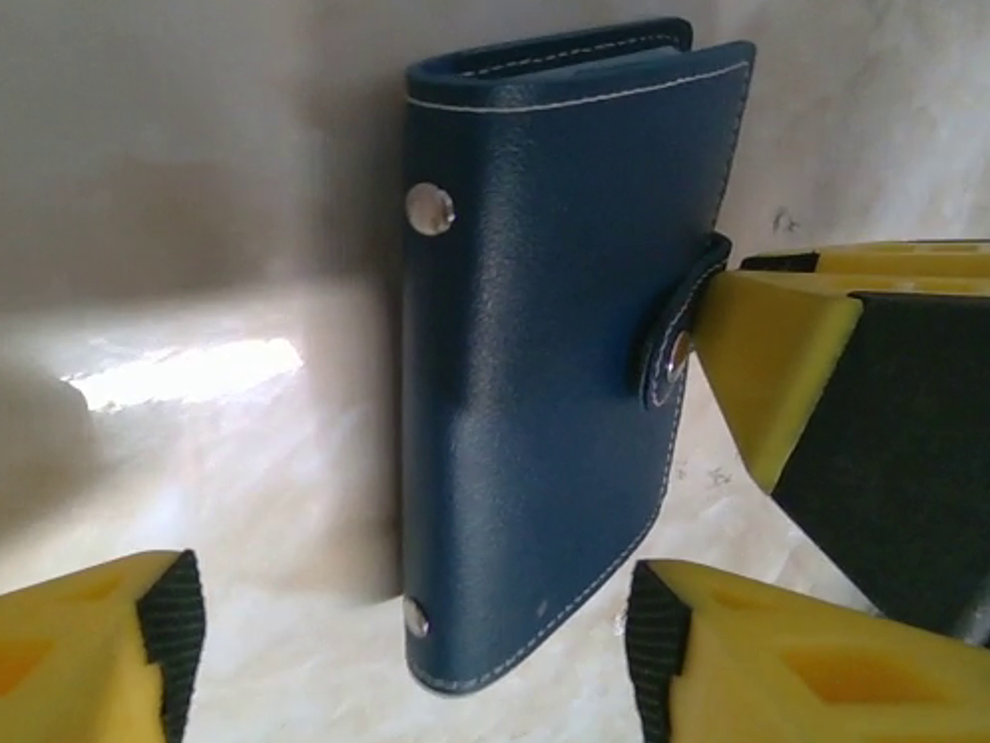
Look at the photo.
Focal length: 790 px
How far is the single snap seen at (676, 349) laterally from where the fingertips are? -> Right 0.048 metres
What is the projected distance from the fingertips to the single snap seen at (676, 349) along the approach direction? -> About 0.056 metres
Tell me the up/down offset of the single snap seen at (676, 349) relative to the end effector's line of sight in the wrist image. -> Up 0.002 metres
